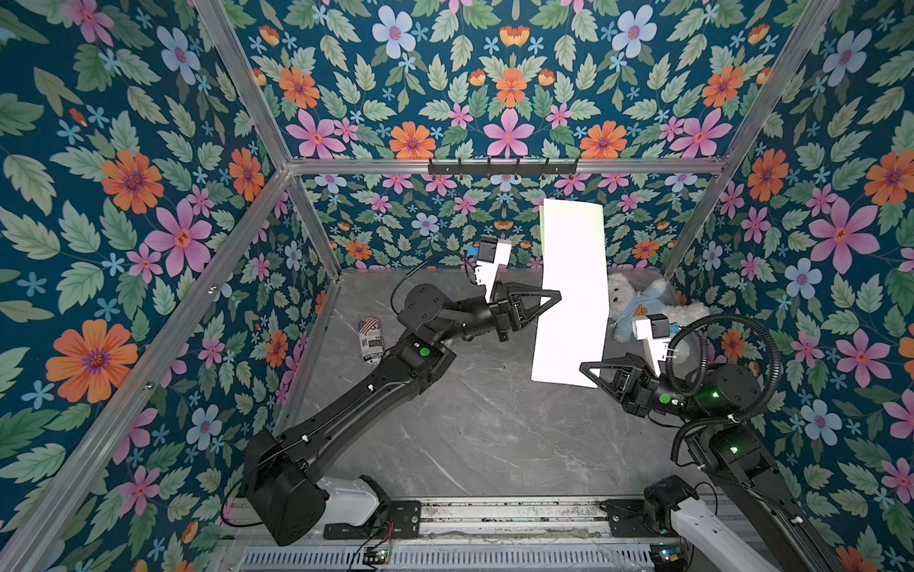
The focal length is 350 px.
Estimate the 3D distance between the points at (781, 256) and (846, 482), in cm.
46.8
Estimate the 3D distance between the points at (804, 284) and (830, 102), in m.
0.36
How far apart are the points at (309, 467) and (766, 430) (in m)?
1.01
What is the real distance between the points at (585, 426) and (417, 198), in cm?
79.0
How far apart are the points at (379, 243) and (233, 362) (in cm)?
54.9
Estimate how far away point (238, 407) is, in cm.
80.8
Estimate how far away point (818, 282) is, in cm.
71.5
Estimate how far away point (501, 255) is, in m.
0.49
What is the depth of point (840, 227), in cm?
66.6
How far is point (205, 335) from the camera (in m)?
0.71
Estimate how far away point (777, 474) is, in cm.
46.8
